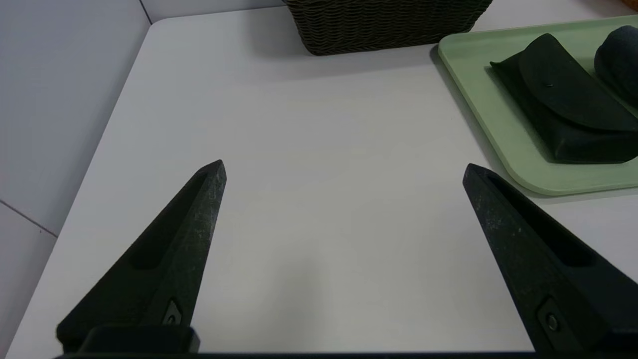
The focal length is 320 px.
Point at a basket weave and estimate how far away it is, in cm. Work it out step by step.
Location: (342, 25)
Opposite edges: (297, 27), (471, 27)
Size in pixels = 471 - 297 = 174 px
Real size: about 23.7 cm
Depth = focal length * real size / size in pixels = 320 * 23.7 / 174 = 43.6 cm
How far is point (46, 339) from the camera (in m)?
0.239
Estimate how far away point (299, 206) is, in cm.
29.8
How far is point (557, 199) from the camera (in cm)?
28.6
